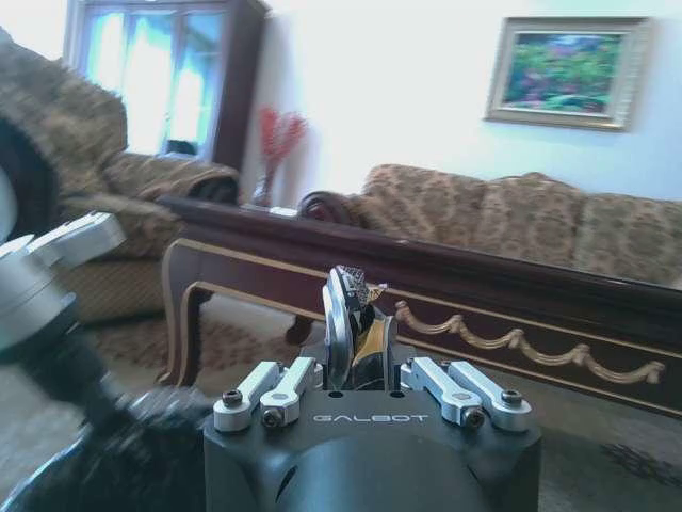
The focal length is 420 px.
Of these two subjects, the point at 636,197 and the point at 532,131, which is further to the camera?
the point at 532,131

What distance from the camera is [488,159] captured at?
8.948ft

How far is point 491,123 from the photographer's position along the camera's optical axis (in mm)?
2714

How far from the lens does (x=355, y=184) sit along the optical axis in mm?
3055

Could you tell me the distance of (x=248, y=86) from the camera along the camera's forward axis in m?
3.236

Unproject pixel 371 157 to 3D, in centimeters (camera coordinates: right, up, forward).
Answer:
(25.4, 73.1, 300.7)

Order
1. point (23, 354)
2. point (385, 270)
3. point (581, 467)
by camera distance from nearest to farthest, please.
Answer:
point (23, 354), point (385, 270), point (581, 467)

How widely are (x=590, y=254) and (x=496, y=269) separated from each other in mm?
1822

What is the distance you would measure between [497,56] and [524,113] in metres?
0.422

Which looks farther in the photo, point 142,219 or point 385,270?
point 142,219

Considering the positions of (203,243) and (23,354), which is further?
(203,243)

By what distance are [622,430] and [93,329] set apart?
1.854 m

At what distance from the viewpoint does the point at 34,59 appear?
1.630 m

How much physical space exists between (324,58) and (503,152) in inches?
58.67

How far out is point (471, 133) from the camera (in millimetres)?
2762

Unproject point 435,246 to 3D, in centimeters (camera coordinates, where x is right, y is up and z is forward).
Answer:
(18.5, 2.2, 78.0)

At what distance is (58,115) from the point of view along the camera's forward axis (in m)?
1.645

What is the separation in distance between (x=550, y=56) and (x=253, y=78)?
211.2 cm

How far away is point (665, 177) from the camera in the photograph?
2.381m

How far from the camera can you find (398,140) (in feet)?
9.637

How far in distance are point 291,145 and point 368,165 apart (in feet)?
1.980

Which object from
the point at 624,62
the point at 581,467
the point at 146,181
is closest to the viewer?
the point at 581,467

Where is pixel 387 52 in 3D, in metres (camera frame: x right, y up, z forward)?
(0.364, 1.463, 2.947)
